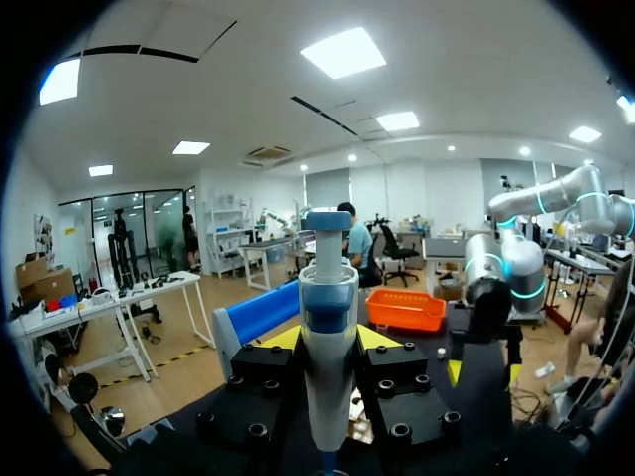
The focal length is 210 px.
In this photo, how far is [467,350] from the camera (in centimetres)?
45.4

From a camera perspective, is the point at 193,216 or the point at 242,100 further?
the point at 193,216

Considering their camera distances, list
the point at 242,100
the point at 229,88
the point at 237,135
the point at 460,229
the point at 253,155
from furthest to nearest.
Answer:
1. the point at 253,155
2. the point at 460,229
3. the point at 237,135
4. the point at 242,100
5. the point at 229,88

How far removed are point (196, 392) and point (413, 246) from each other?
11.342 ft

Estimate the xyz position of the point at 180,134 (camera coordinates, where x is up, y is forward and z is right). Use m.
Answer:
(1.616, 2.492, -2.121)

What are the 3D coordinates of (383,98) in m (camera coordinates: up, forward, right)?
(1.789, 2.164, 0.803)

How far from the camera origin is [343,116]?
2748 millimetres

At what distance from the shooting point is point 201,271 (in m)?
4.844

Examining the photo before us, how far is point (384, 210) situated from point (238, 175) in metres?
3.917

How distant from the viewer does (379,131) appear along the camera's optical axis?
3.374 m

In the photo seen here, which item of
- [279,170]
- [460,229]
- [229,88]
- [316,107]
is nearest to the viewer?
[229,88]

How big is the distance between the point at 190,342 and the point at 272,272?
2.715 metres

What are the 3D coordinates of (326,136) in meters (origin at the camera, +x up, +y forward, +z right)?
(1.880, 3.615, 0.150)

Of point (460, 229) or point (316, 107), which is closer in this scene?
point (316, 107)

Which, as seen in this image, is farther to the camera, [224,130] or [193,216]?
[193,216]

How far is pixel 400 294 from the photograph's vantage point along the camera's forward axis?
786 millimetres

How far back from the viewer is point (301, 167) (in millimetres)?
5503

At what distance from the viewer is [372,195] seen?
5502 millimetres

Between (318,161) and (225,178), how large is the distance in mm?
2346

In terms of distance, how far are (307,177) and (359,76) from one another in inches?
192.14

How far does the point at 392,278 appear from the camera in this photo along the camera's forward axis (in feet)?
11.539

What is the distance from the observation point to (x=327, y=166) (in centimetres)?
557.3

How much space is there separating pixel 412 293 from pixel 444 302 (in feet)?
0.455
